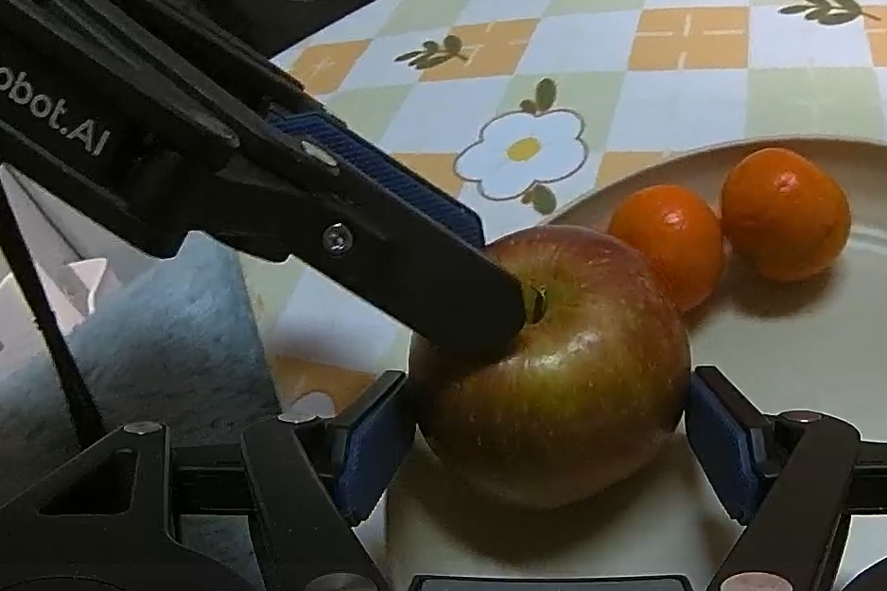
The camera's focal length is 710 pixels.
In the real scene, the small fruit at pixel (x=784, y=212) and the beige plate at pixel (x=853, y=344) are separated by 4cm, point to point.
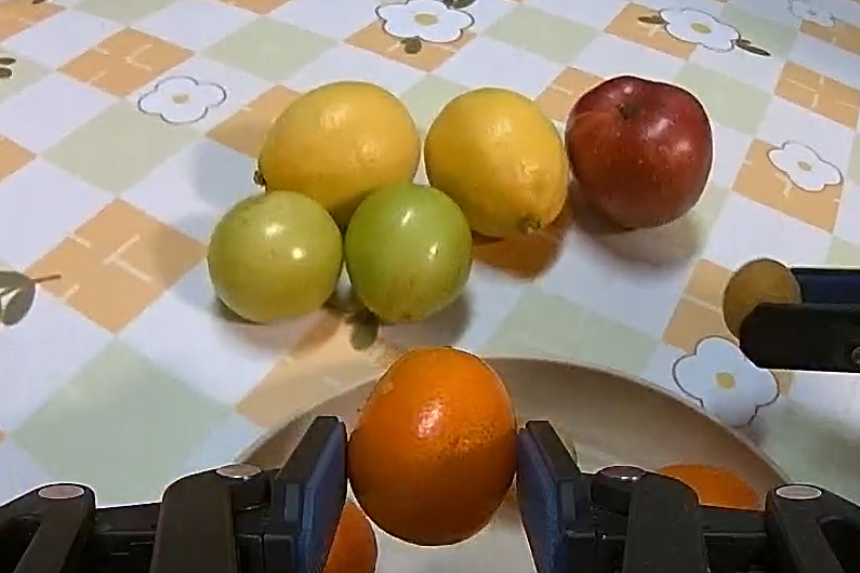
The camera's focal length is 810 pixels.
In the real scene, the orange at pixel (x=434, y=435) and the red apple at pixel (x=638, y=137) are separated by 19cm, point to point.
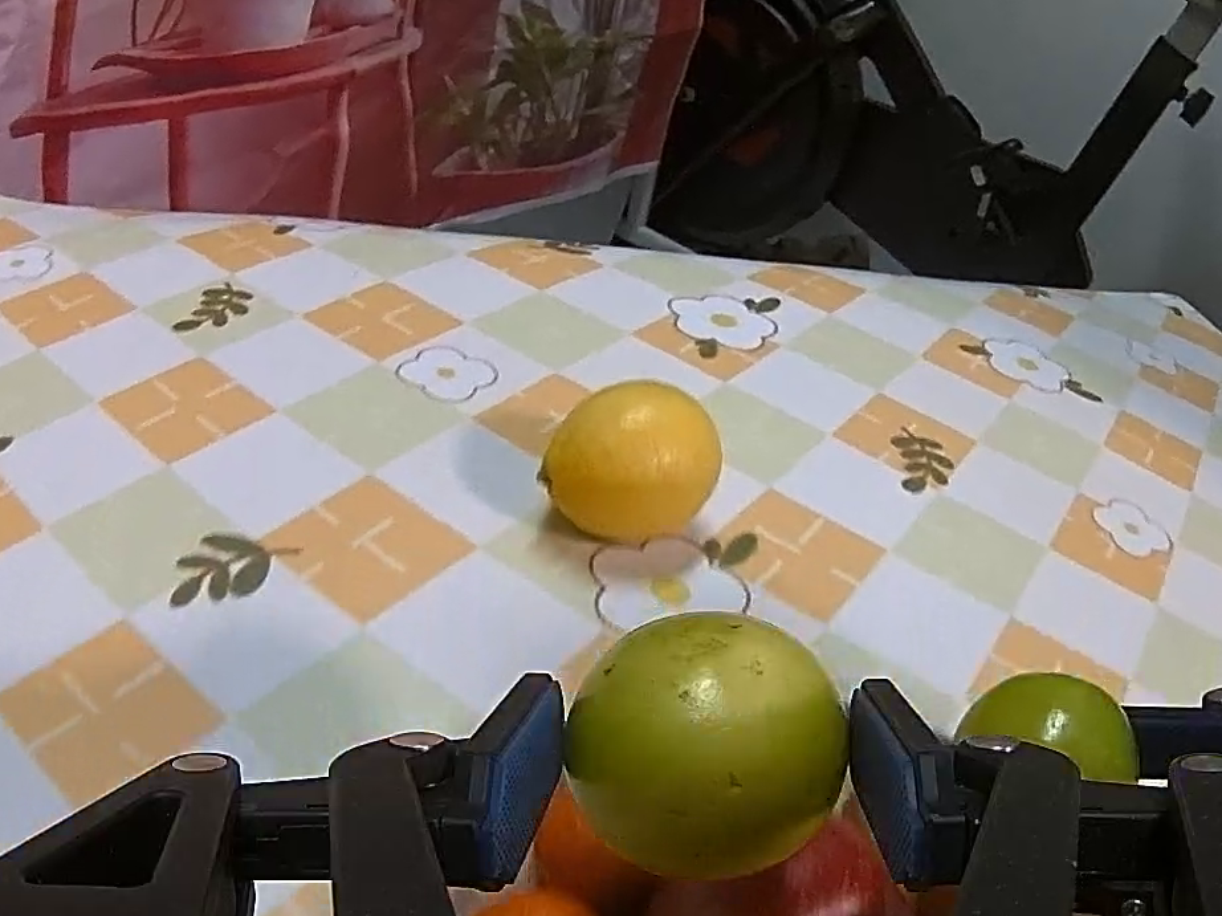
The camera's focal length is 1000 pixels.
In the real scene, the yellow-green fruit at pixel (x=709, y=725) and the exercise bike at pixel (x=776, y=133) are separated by 140cm, point to point.
